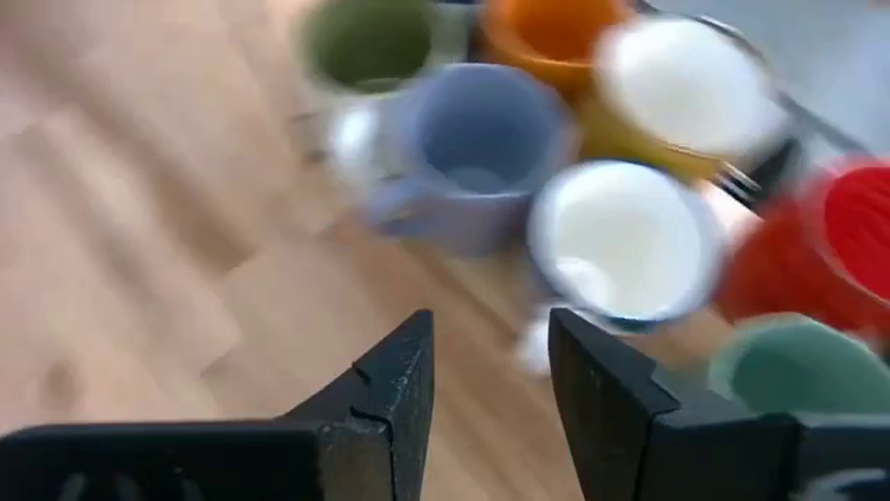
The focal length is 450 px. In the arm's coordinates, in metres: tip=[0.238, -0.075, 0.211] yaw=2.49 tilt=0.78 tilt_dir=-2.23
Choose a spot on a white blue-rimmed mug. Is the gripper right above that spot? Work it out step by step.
White blue-rimmed mug: pixel (626, 241)
Where the gripper would land: (464, 409)
Gap right in the picture ≈ 0.069 m
Gap up in the picture ≈ 0.060 m
Picture right, in the arm's axes = (cos(yaw), sin(yaw)) = (cos(2.49), sin(2.49)) = (-0.795, 0.606)
Picture up, in the arm's axes = (-sin(yaw), cos(yaw)) = (-0.606, -0.795)
Move = gap right · picture right + gap up · picture up = 0.069 · (-0.795, 0.606) + 0.060 · (-0.606, -0.795) = (-0.091, -0.006) m
Target = tip + move = (0.238, -0.075) + (-0.091, -0.006) = (0.147, -0.081) m
Length of the move = √((-0.091)² + (-0.006)²) = 0.091 m
Lined up (within 0.02 m)? 0.091 ≥ 0.02, so no
